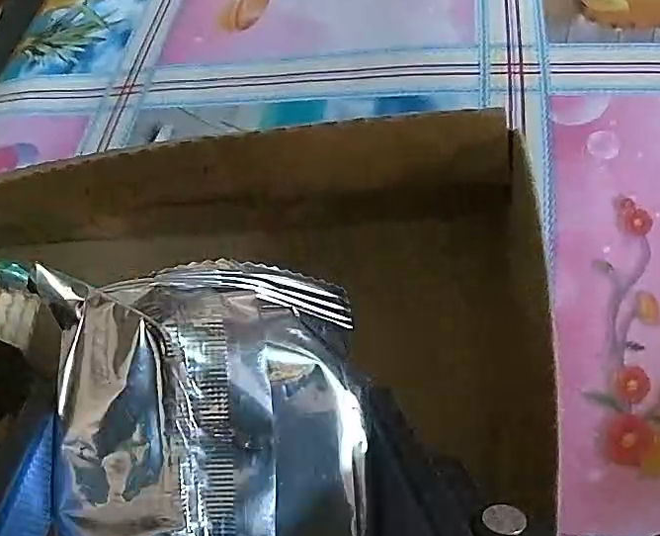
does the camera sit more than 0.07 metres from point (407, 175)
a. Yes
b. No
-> a.
